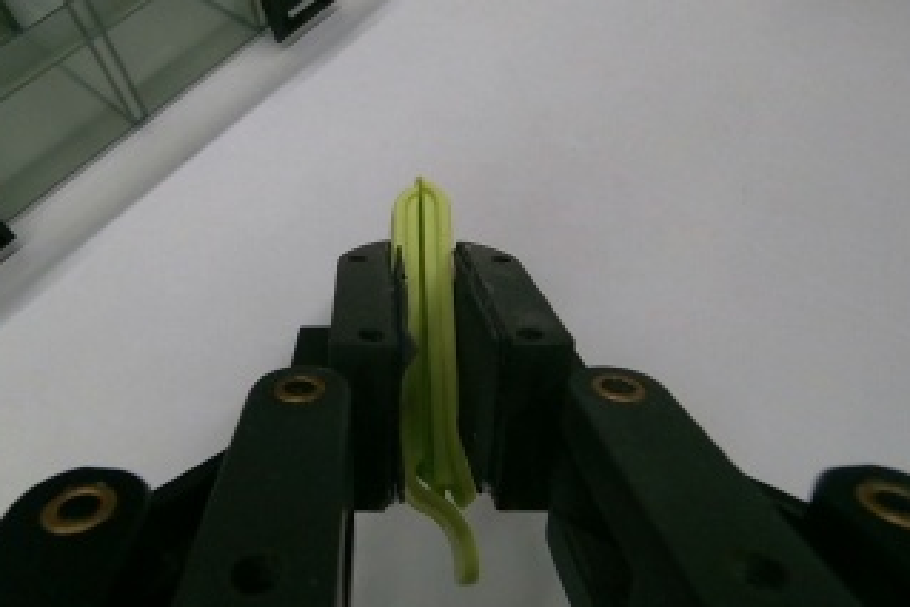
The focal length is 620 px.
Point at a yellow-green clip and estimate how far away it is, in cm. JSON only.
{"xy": [432, 351], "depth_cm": 9.3}
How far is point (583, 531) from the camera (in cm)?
7.2
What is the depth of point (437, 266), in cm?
9.7
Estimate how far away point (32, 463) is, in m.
0.130
